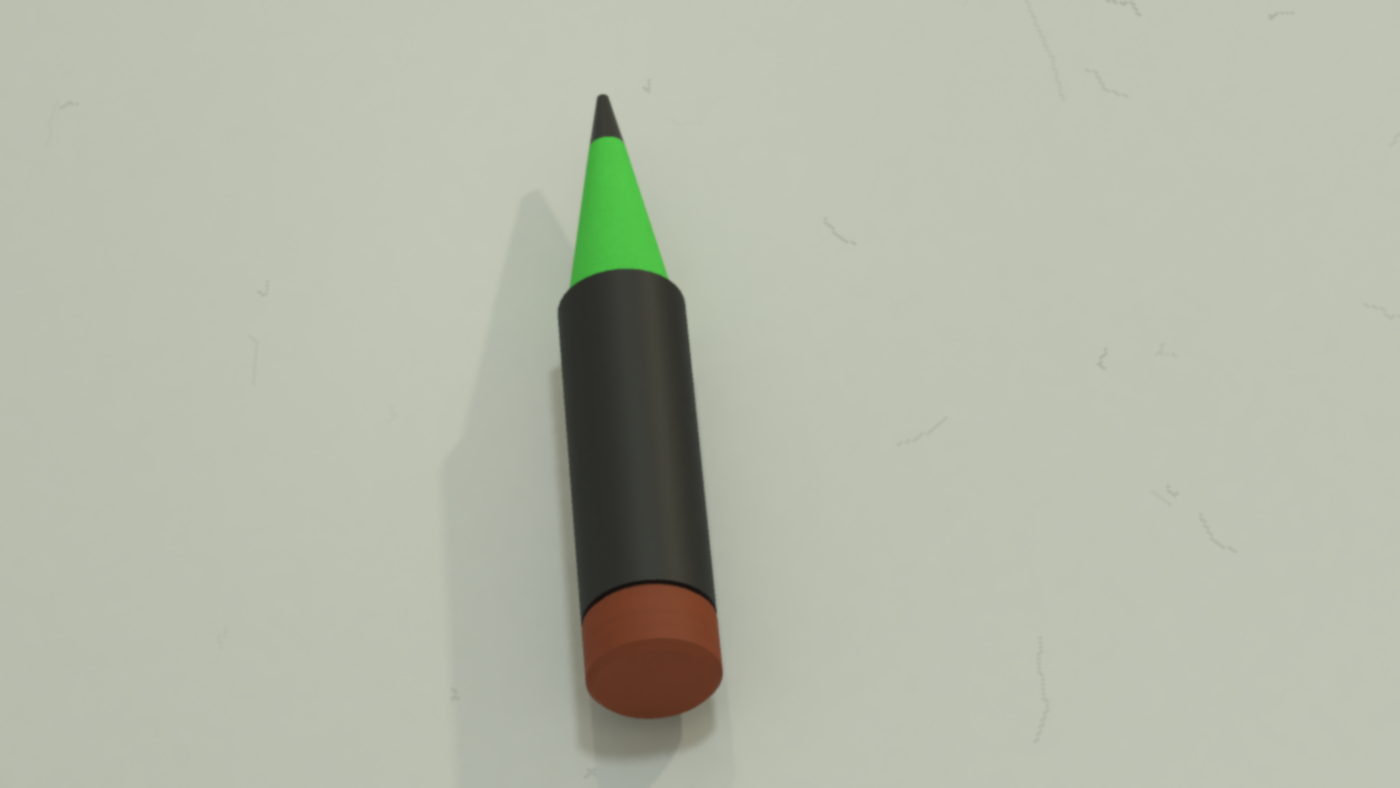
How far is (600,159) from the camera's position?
1.857ft

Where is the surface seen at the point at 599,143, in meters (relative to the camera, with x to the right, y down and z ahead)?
(-0.014, -0.035, 0.569)

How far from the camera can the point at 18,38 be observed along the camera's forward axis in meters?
0.60

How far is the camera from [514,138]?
585 millimetres

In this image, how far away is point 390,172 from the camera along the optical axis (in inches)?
22.91

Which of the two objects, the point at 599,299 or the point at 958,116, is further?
the point at 958,116

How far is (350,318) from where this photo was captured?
1.855ft

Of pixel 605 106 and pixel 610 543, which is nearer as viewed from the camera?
pixel 610 543

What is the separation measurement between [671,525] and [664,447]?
0.01 m

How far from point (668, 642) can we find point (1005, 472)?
0.200ft

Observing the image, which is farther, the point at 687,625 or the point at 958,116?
the point at 958,116

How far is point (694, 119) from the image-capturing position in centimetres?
58.6

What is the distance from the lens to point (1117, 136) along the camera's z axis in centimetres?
58.1

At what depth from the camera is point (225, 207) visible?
57.9 centimetres

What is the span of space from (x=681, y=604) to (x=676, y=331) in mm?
47

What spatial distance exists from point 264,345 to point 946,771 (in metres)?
0.12

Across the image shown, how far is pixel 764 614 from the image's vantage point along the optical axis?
1.744 feet

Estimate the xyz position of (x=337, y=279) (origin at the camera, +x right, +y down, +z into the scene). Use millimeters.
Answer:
(-51, -16, 570)

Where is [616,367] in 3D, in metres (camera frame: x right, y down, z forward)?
(-0.011, -0.003, 0.536)

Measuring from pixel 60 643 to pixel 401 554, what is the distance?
1.82 inches
